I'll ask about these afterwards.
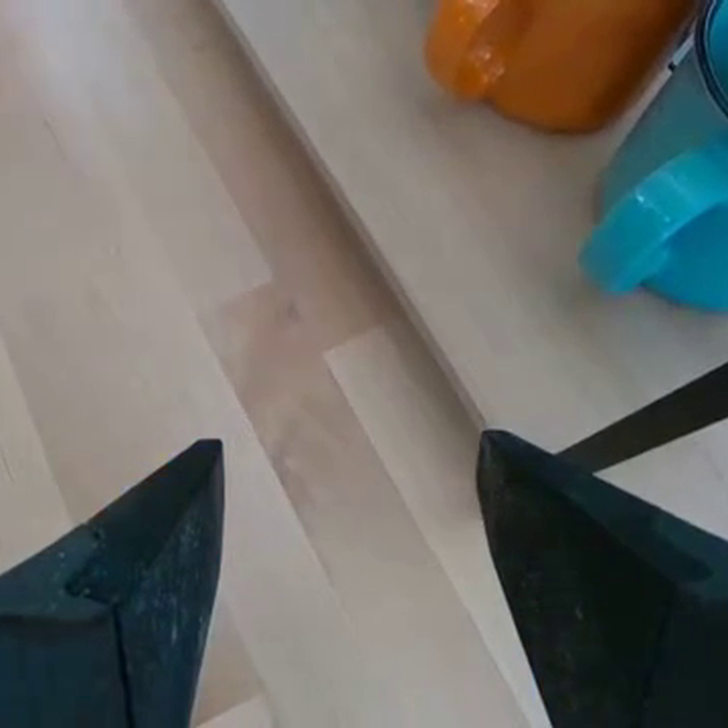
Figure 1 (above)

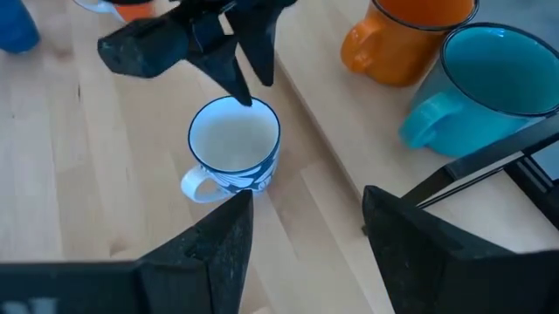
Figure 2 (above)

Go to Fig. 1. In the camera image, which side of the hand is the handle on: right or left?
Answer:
right
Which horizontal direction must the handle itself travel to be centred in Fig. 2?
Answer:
left
